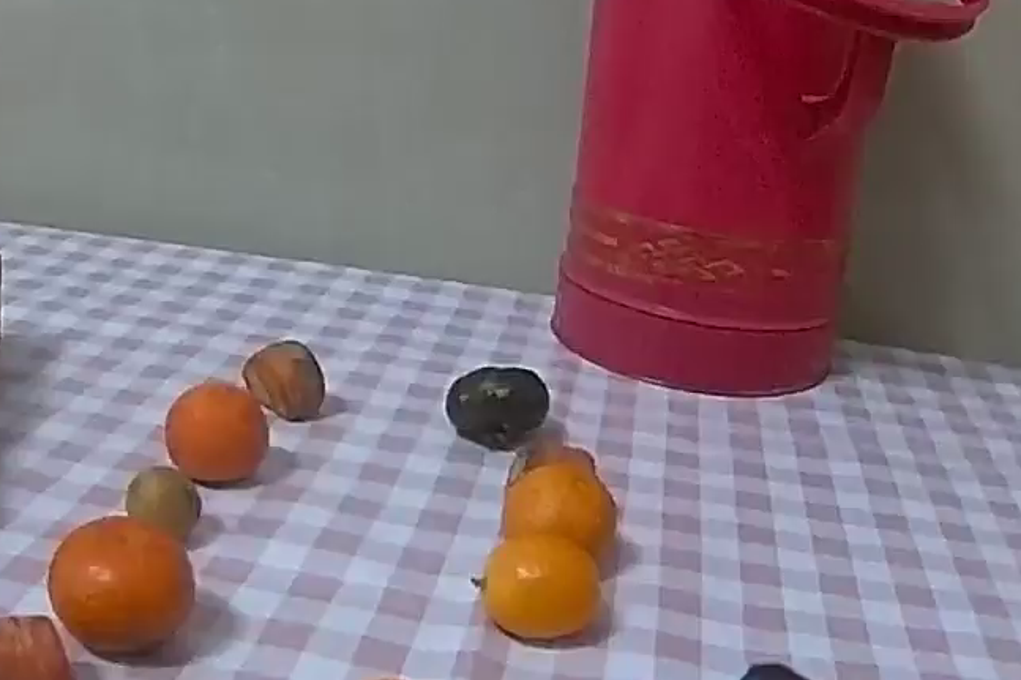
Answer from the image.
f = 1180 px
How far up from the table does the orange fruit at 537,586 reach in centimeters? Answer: 2.8 cm
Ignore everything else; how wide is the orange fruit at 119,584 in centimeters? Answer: 4.1 cm
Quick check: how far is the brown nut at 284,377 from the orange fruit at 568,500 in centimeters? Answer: 15.2 cm
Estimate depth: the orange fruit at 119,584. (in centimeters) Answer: 31.5 cm
